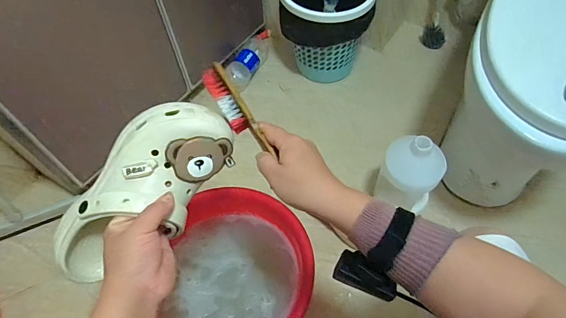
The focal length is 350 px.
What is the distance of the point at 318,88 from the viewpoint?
1.102 m

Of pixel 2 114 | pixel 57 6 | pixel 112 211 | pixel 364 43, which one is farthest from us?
pixel 364 43

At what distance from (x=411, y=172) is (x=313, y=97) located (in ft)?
1.527

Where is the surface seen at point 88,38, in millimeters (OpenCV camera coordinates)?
(-411, -258, 819)

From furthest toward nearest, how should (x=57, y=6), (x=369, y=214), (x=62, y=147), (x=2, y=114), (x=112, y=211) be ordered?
1. (x=62, y=147)
2. (x=57, y=6)
3. (x=2, y=114)
4. (x=112, y=211)
5. (x=369, y=214)

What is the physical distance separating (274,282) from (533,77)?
98.4 centimetres

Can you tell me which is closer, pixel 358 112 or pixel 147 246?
pixel 147 246

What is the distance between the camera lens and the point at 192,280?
0.764m

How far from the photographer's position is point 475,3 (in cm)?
105.7

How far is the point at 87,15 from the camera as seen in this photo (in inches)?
31.45

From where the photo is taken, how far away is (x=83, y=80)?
84.9cm

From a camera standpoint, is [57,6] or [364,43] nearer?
[57,6]

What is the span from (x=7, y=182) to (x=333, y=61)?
89.2 centimetres

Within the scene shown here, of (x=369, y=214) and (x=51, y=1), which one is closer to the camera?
(x=369, y=214)

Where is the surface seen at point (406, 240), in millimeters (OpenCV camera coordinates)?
(120, 79, 331)

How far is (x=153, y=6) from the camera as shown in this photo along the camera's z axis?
2.764 feet

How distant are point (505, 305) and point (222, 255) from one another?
60.8cm

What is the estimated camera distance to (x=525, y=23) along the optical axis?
1006 millimetres

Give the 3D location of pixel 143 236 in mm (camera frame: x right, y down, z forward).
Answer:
(-135, 76, 365)

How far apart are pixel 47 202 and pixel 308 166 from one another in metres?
0.880

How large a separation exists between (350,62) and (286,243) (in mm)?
631

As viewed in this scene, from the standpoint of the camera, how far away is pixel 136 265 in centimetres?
35.6

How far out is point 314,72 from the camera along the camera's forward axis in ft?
3.609
